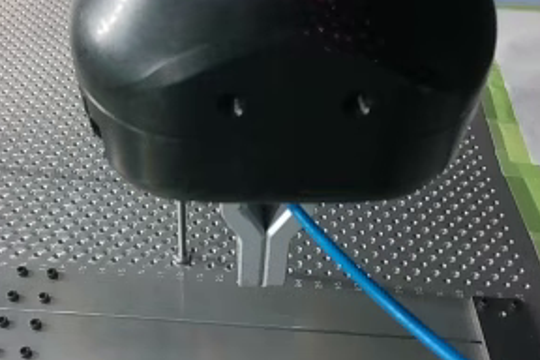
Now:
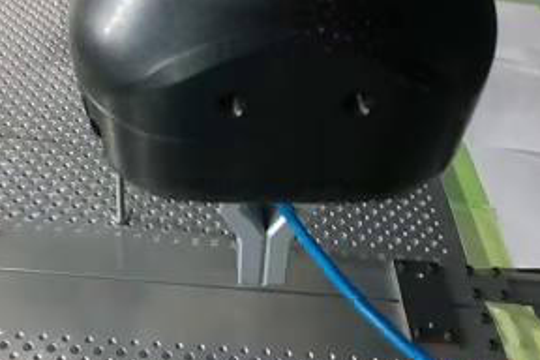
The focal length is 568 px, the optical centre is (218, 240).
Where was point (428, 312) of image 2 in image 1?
[513, 354]
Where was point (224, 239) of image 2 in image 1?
[288, 277]
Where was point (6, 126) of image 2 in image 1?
[69, 167]
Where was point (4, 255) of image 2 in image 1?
[69, 299]
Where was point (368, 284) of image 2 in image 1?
[446, 324]
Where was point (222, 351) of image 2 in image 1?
out of view
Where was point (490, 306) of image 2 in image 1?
out of view
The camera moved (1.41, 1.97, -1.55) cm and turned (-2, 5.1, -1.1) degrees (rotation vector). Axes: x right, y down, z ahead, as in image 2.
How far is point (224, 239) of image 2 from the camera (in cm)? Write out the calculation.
Match in image 1: (288, 277)
Lens distortion: small
With the camera's turn undone = (288, 277) rotated by (2, -5.1, 1.1) degrees = (236, 258)
Parallax in y = 258 − 239 = 19 px
Pixels from centre = 258 − 240 = 18 px
Depth = (focal length × move down − pixels from centre × move ahead) ÷ parallax = (568 × 1.97 − 18 × (-1.55)) ÷ 19 = (1118.96 − (-27.9)) ÷ 19 = 1146.86 ÷ 19 = 60.4 cm
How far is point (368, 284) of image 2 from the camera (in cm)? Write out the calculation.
Match in image 1: (446, 324)
Lens distortion: small
With the camera's turn undone = (446, 324) rotated by (2, -5.1, 1.1) degrees = (387, 305)
Parallax in y = 305 − 284 = 21 px
Pixels from centre = 305 − 240 = 65 px
Depth = (focal length × move down − pixels from centre × move ahead) ÷ parallax = (568 × 1.97 − 65 × (-1.55)) ÷ 21 = (1118.96 − (-100.75)) ÷ 21 = 1219.71 ÷ 21 = 58.1 cm
